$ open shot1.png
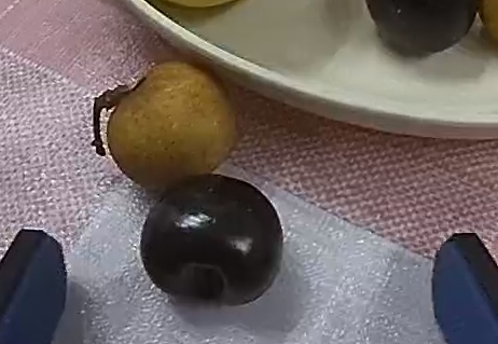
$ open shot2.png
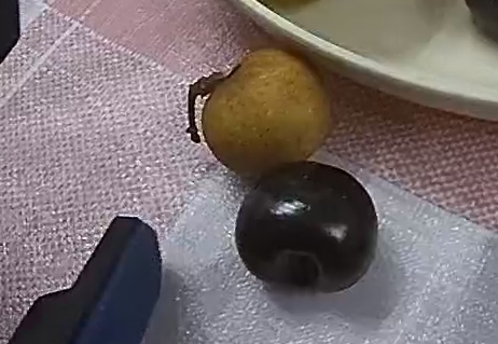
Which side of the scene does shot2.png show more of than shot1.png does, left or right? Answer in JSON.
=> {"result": "left"}
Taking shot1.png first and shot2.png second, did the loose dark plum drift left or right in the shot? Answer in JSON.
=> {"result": "right"}
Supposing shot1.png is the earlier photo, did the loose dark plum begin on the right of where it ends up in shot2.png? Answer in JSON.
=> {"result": "no"}
